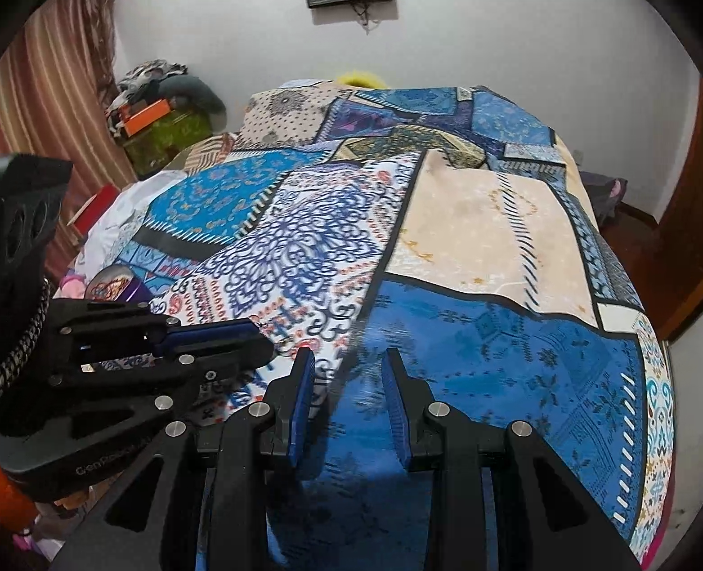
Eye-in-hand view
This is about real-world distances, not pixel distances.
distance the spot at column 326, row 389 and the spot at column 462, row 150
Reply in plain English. Straight-line distance, the spot at column 326, row 389 to the spot at column 462, row 150: 41.7 cm.
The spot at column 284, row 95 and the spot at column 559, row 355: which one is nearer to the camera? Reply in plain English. For the spot at column 284, row 95 versus the spot at column 559, row 355, closer to the camera is the spot at column 559, row 355.
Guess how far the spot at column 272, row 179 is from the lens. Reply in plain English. In this image, the depth of the spot at column 272, row 179 is roughly 32.9 cm.
